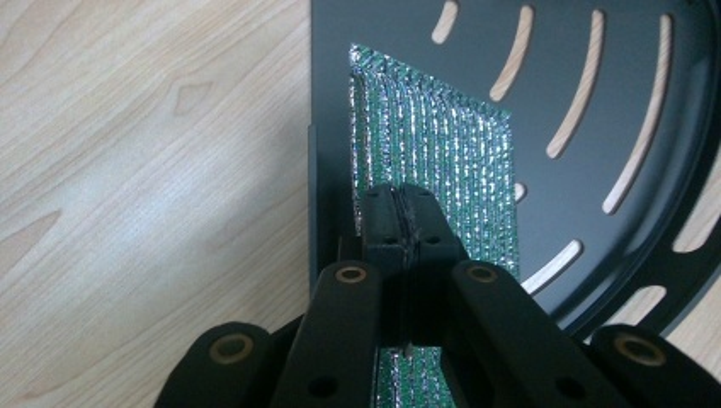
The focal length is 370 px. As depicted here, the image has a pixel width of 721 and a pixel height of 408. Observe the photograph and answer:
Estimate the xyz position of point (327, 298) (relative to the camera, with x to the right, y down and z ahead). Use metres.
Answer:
(-0.006, 0.017, 0.067)

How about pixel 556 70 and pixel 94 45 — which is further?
pixel 556 70

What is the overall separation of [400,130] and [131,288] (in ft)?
0.43

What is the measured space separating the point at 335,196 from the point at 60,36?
0.14 m

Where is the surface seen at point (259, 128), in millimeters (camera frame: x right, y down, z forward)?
(-46, -35, 169)

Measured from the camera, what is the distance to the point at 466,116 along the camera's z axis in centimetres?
16.6

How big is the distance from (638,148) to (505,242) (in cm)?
9.3

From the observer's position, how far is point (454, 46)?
183 mm

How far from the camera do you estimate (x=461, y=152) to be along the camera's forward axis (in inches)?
6.42

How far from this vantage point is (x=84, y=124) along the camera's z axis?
16.0 cm

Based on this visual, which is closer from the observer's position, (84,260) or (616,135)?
(84,260)

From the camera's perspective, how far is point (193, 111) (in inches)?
6.54

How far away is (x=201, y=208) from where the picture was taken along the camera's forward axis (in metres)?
0.16

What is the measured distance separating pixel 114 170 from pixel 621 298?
0.783 ft

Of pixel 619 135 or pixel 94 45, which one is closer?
pixel 94 45

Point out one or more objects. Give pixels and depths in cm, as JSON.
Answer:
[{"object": "tray floor", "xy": [613, 51], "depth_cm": 19.3}, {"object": "cloth", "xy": [434, 145], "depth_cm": 15.6}]

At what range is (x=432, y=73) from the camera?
0.18 m

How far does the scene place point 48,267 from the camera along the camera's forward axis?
154 millimetres
